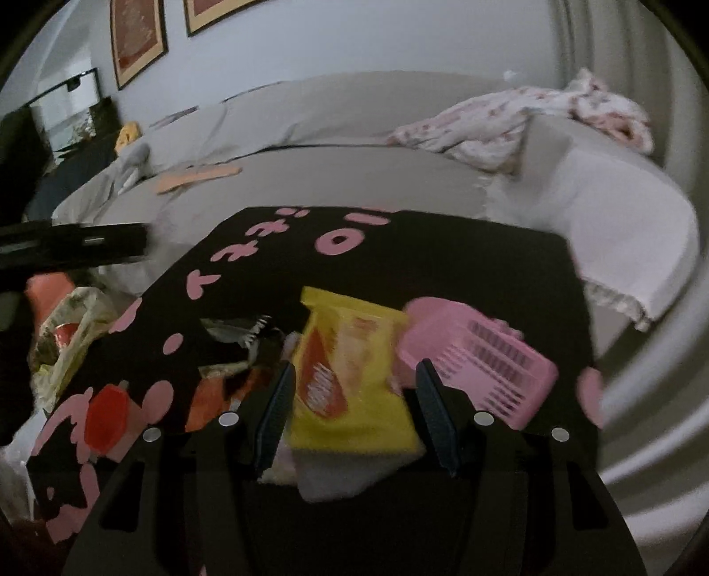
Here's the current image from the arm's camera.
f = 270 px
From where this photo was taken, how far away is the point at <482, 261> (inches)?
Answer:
Approximately 10.0 in.
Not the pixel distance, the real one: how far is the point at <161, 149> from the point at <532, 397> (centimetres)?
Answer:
Looks like 173.9 cm.
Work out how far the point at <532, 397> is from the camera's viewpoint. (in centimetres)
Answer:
The depth is 11.9 cm.
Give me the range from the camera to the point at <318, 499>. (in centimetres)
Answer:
Close to 12.4 cm.
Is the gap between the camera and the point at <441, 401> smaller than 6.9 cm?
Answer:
No.
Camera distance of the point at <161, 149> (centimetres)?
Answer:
About 106.9 cm.
